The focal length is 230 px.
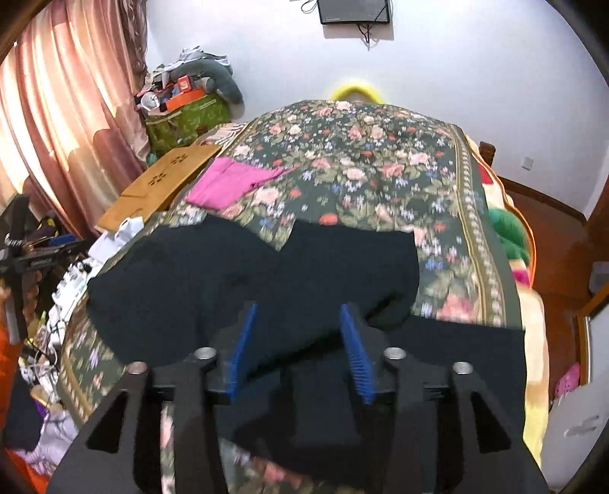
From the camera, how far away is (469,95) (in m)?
0.864

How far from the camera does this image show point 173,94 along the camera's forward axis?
1.233 m

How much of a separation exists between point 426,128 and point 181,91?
1.528 metres

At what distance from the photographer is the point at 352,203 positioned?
1.238ft

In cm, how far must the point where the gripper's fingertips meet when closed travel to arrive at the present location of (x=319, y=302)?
9.8

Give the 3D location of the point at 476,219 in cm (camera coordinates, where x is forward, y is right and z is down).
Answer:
(30.3, 29.3, -5.5)

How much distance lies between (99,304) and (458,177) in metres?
0.678

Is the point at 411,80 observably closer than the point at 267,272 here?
No

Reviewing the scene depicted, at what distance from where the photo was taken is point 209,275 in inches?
10.17

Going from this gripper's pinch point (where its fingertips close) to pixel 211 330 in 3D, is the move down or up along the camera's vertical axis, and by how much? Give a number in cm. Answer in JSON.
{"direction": "down", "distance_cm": 3.8}

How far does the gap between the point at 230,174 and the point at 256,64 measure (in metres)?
1.280

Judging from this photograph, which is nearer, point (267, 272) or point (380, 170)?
point (267, 272)

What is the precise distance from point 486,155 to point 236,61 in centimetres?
164.7

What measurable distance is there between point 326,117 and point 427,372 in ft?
2.501

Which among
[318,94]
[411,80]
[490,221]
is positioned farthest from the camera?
[318,94]

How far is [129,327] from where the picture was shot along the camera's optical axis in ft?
0.674

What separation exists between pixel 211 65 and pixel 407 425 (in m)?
1.843

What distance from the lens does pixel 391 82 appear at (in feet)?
3.440

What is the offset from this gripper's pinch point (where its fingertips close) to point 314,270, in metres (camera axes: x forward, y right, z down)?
(0.129, 0.017, -0.017)

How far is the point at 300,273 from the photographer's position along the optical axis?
0.842 ft

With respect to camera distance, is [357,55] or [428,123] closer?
[428,123]

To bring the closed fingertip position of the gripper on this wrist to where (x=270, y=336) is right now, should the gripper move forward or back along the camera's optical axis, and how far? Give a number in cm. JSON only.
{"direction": "forward", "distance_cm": 6.7}

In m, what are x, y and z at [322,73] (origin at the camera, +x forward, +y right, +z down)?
(1.163, 0.152, -1.132)

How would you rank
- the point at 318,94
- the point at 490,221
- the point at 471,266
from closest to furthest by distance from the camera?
1. the point at 471,266
2. the point at 490,221
3. the point at 318,94

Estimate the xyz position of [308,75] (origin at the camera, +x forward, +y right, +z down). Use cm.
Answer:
(120.2, 6.7, -114.2)

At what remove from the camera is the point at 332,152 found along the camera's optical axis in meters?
0.608

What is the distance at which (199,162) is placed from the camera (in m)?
0.766
